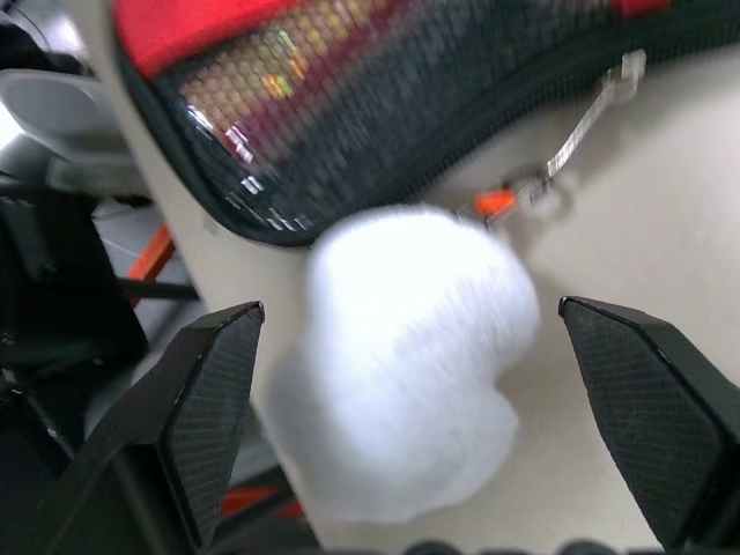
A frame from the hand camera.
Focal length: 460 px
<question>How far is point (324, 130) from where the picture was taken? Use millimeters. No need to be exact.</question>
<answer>Point (324, 130) is at a depth of 133 millimetres.</answer>
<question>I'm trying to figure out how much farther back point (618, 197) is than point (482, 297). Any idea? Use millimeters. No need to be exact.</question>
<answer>The distance from the camera to point (618, 197) exceeds that to point (482, 297) by 29 millimetres.</answer>
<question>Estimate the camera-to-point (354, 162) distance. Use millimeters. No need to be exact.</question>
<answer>The distance from the camera to point (354, 162) is 129 millimetres.</answer>
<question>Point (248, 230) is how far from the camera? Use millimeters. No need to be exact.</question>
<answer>Point (248, 230) sits 137 millimetres from the camera.</answer>
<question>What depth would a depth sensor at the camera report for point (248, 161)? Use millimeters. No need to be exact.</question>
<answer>Measured from the camera, point (248, 161) is 139 millimetres away.</answer>
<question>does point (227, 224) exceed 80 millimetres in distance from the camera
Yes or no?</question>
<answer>yes</answer>
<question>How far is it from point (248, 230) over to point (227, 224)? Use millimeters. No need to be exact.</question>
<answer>The distance of point (248, 230) from point (227, 224) is about 8 millimetres.</answer>
